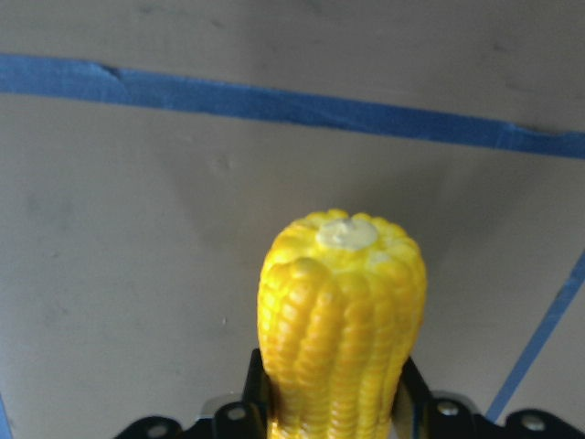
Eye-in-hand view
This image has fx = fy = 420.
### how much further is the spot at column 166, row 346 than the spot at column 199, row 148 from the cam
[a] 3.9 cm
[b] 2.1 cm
a

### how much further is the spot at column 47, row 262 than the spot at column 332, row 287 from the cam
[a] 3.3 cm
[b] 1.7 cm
a

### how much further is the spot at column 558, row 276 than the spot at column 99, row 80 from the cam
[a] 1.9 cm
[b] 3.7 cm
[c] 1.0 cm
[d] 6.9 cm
d

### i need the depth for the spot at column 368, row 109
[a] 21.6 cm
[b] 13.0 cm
b

